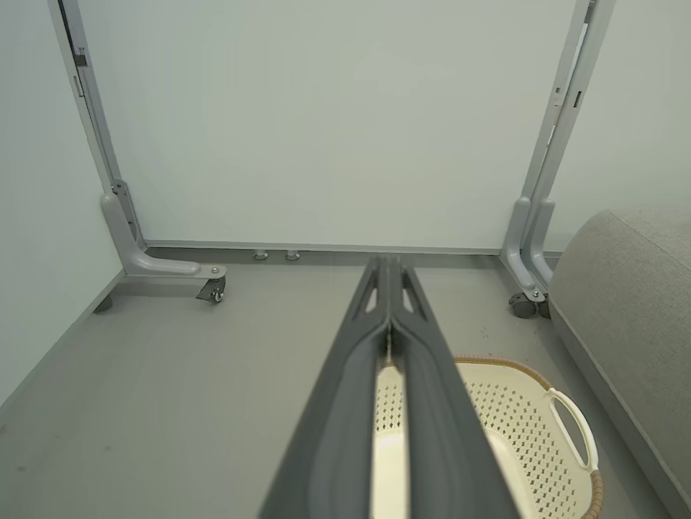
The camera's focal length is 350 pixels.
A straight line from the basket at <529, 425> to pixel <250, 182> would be 724mm long.
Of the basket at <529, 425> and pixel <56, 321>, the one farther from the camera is pixel <56, 321>.
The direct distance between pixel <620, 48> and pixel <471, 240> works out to 528mm.
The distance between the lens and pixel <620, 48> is 659mm.
